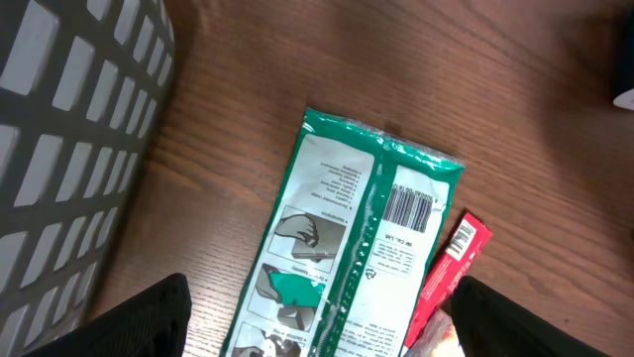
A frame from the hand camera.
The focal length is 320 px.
Input: With y pointing up, when moving the mouse from the barcode at (408, 209) to the green packet at (329, 297), is the vertical offset positive or negative?
Output: negative
Input: Counting pixel rows from the top of the image, which of the green packet at (329, 297) or the barcode at (408, 209) has the higher row index?
Output: the green packet
Input: In the camera image, which side of the barcode at (408, 209), left or right, is the one farther from the gripper?
Output: right
